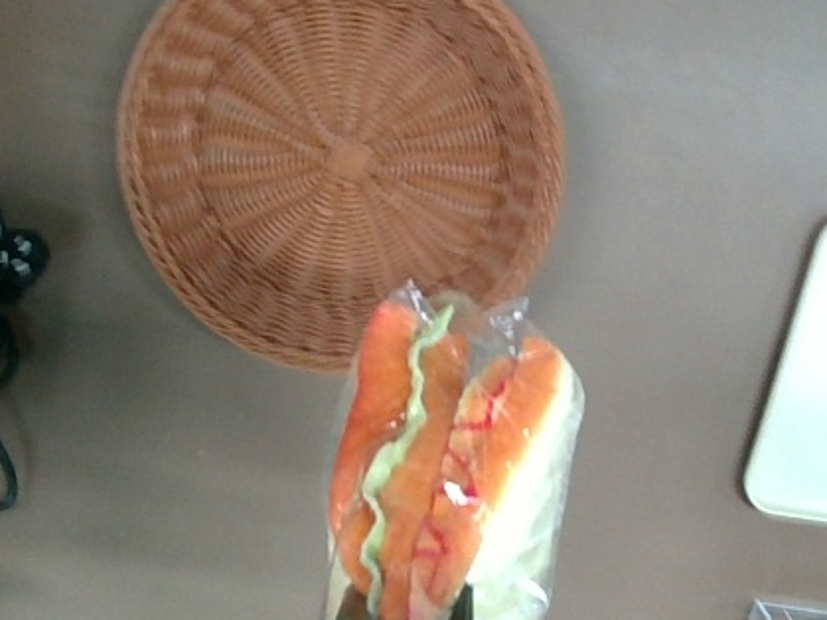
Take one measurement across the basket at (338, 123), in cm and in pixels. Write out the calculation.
Actual size ≈ 29.1 cm
Edge pixels: (134, 226), (536, 51)
Apparent size = √((536 - 134)² + (226 - 51)²) = 438 px
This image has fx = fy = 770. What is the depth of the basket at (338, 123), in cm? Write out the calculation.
Distance = focal length · actual size / apparent size = 770 · 29.1 / 438 = 51.2 cm
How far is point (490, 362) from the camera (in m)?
0.204
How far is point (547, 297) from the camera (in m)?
0.597
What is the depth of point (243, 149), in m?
0.538
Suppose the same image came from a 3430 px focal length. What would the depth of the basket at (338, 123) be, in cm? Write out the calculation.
Distance = focal length · actual size / apparent size = 3430 · 29.1 / 438 = 227.9 cm
